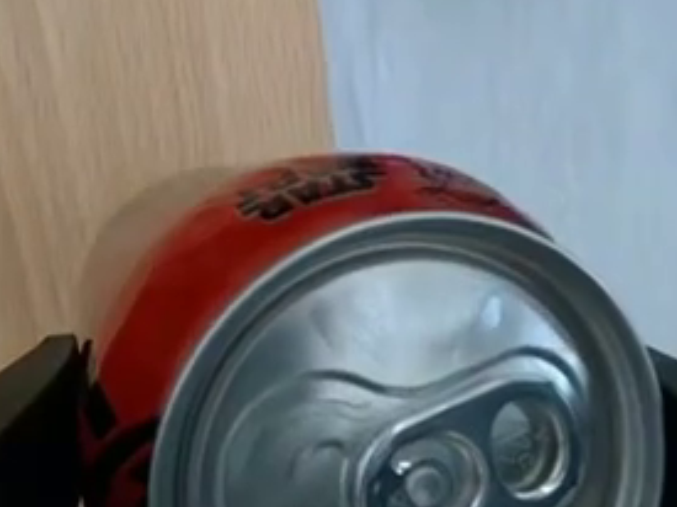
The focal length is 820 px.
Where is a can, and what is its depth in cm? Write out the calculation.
Position in the image: (375, 404)
Opposite edges: (82, 425), (660, 425)
Apparent size = 660 - 82 = 578 px
Real size ≈ 6.1 cm
Distance = focal length × real size / apparent size = 820 × 6.1 / 578 = 8.7 cm
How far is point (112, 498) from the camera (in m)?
0.08
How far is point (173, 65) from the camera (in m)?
0.20
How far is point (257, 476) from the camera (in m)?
0.08
